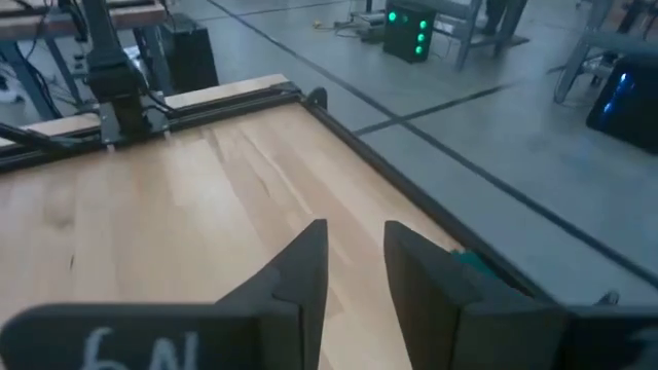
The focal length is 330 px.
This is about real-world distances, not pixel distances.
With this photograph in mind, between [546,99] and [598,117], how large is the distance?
1.563 ft

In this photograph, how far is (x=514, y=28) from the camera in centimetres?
404.7

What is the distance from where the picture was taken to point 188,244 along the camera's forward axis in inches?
19.03

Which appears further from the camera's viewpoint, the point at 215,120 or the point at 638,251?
the point at 638,251

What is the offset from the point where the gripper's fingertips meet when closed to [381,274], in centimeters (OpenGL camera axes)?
(6.0, -10.1, -33.4)

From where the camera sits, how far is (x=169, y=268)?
449 mm

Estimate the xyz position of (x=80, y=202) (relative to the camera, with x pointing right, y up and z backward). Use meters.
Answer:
(-0.409, -0.030, -0.548)

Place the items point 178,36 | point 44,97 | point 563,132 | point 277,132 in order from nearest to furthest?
point 277,132, point 44,97, point 178,36, point 563,132

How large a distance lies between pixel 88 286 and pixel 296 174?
0.344 meters

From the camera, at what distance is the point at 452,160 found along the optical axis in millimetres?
2203

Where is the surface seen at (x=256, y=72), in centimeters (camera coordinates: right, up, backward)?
(-74.2, 115.1, -343.7)

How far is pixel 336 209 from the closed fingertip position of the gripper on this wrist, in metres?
0.431

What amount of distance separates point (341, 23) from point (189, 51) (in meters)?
2.942

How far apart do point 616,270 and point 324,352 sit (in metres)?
1.752

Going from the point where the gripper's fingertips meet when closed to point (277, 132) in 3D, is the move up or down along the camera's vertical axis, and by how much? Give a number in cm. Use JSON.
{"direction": "up", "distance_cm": 13.2}

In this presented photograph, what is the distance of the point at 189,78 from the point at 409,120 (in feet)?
5.536

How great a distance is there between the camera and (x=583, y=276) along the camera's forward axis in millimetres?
1482

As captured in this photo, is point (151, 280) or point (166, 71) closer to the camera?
point (151, 280)

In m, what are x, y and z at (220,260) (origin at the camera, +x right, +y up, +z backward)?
(-0.149, -0.104, -0.461)

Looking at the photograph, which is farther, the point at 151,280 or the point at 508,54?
the point at 508,54

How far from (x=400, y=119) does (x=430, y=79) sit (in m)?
0.963

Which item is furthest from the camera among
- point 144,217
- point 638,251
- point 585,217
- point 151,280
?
point 585,217

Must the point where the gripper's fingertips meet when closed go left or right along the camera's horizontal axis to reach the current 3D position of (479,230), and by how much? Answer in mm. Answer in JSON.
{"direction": "right", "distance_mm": 760}

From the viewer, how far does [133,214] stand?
20.86 inches

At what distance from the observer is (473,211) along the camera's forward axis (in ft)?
5.972

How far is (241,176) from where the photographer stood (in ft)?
1.994

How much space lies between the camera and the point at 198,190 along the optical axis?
22.69 inches
